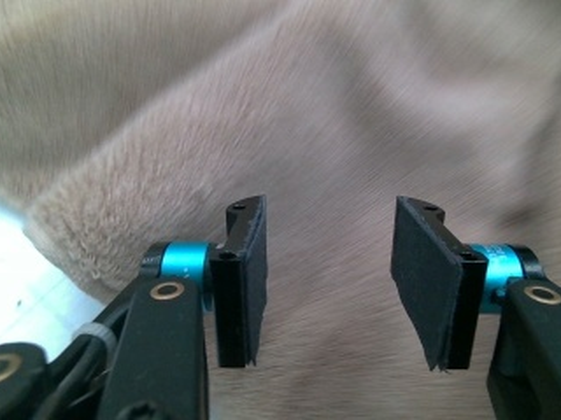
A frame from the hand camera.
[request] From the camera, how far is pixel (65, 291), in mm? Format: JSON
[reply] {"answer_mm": 137}
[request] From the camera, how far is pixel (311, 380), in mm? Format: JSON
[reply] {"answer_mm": 123}
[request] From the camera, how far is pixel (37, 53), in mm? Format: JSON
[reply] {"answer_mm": 178}
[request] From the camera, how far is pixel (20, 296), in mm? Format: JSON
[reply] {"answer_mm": 136}
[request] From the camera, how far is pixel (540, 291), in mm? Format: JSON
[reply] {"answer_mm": 68}
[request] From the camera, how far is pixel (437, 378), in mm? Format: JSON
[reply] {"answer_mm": 110}
